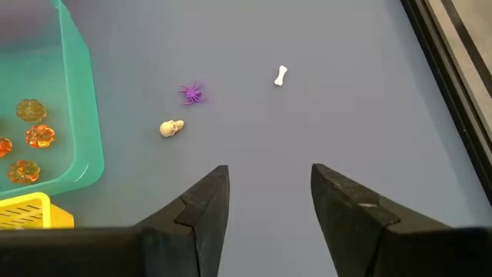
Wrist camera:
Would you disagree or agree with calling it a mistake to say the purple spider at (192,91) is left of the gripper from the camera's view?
Disagree
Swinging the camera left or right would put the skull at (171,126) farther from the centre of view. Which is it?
Right
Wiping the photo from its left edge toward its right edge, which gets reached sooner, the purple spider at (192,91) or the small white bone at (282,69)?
The purple spider
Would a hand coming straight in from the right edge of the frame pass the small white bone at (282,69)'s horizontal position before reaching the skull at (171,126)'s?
Yes
